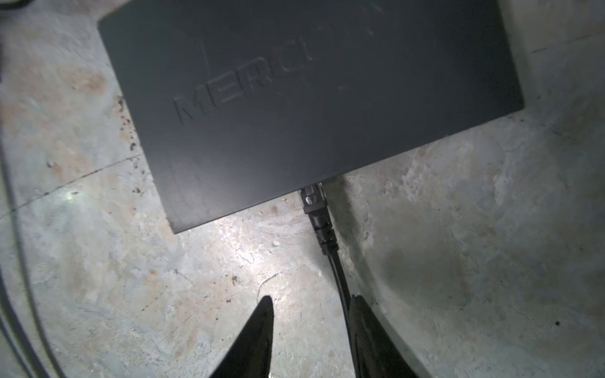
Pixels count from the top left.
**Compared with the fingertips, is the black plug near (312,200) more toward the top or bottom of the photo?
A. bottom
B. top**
B.

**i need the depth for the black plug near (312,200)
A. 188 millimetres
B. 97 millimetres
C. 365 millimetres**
B.

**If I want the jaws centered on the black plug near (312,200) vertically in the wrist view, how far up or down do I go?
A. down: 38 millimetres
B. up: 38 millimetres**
B.

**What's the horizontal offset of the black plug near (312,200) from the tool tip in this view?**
right: 2 millimetres

